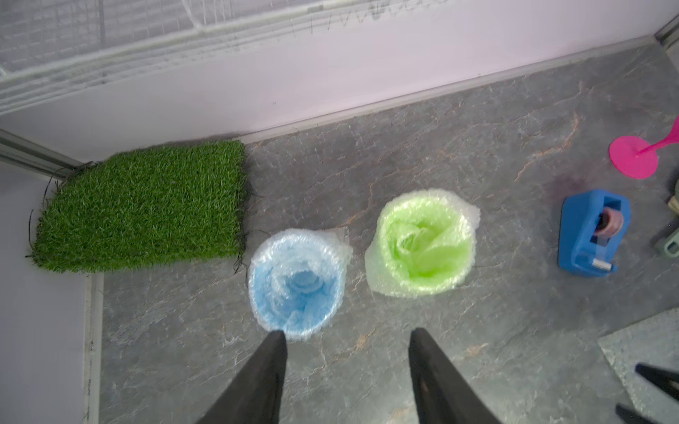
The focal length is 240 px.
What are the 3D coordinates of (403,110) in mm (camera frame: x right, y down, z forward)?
(118, -180, 461)

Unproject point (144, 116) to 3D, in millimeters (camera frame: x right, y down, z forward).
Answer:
(-338, -149, 406)

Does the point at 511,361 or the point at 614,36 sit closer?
the point at 511,361

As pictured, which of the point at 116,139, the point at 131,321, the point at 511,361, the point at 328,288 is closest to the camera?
the point at 328,288

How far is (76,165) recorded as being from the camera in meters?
0.449

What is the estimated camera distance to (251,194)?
43.7cm

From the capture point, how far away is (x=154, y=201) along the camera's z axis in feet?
1.313

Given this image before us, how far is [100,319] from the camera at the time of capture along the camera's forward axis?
0.400 metres

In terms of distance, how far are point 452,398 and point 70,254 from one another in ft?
1.876

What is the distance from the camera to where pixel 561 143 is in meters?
0.423

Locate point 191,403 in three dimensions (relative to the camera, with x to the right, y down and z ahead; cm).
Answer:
(-22.9, 27.5, 35.9)

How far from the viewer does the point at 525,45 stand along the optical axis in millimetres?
436

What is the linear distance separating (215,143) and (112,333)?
0.341 metres

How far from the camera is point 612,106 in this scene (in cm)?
43.5

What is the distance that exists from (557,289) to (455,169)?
23.0 centimetres

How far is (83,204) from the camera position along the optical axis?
1.318 feet

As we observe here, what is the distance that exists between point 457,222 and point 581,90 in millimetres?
462

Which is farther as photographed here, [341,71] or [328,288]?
[341,71]

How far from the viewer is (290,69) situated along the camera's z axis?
1.278ft

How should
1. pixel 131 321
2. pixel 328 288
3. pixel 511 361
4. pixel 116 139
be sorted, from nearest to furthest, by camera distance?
pixel 328 288 < pixel 511 361 < pixel 131 321 < pixel 116 139

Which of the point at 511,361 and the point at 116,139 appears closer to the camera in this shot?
the point at 511,361

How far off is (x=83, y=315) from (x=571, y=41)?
1023mm

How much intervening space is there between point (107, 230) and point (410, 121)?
0.553m
